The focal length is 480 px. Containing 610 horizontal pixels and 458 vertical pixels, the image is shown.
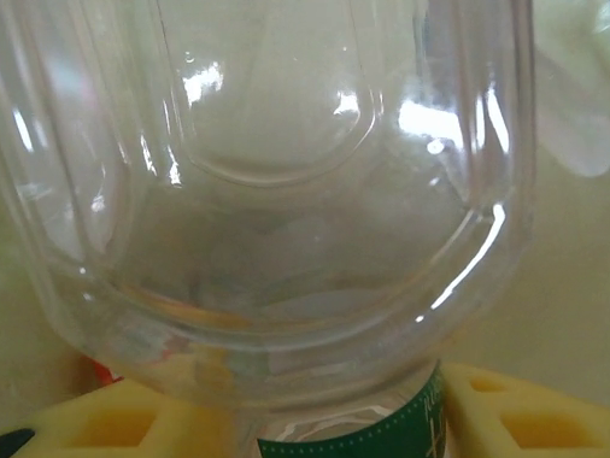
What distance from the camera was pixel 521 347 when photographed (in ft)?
0.68

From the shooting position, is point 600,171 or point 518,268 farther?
point 518,268

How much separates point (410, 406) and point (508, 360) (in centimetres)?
16.5

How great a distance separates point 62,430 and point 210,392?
0.070 feet

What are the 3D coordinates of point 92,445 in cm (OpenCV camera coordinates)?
(-3.0, 3.0, 6.9)

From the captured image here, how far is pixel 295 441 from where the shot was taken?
7.0 centimetres

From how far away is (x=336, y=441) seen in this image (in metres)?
0.07

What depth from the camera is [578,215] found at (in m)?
0.18

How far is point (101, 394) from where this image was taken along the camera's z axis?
7.6 centimetres

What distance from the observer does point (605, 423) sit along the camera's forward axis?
6.6 cm

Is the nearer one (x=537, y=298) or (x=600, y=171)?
(x=600, y=171)

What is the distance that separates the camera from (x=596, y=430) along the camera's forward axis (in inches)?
2.57

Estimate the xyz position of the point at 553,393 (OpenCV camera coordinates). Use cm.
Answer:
(4.0, 2.6, 7.5)

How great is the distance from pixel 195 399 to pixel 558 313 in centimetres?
16.5

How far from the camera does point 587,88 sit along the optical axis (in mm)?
159

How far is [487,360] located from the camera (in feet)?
0.73

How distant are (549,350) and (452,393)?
5.47 inches

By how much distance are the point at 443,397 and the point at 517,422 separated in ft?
0.04

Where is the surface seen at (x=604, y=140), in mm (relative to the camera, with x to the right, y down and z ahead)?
(105, -31, 160)
